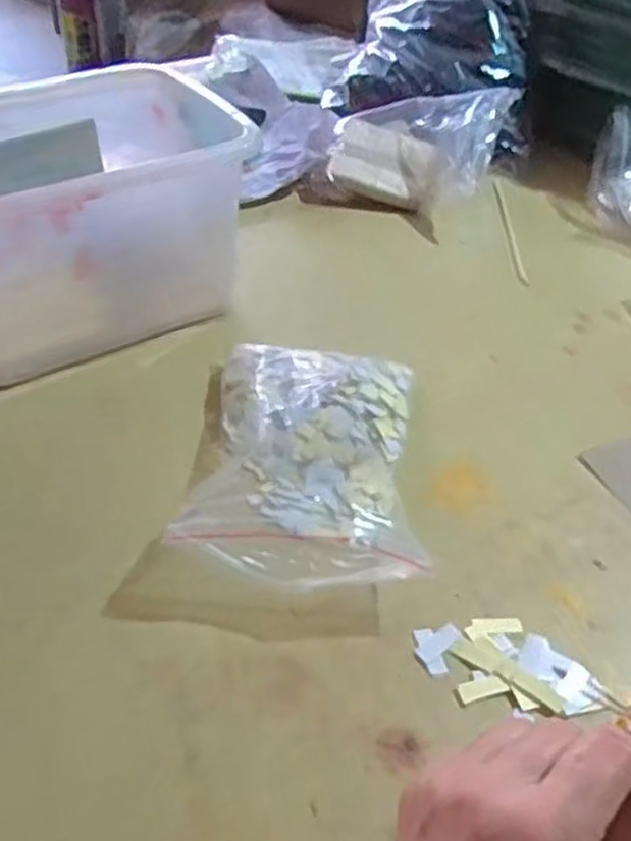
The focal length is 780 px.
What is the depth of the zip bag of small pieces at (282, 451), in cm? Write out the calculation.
Endpoints: (166, 540), (419, 542)
Physical size ≈ 17.5 cm
Size in pixels = √((419 - 166)² + (542 - 540)²) = 253 px
Distance from the camera = focal length · physical size / size in pixels = 780 · 17.5 / 253 = 54.0 cm
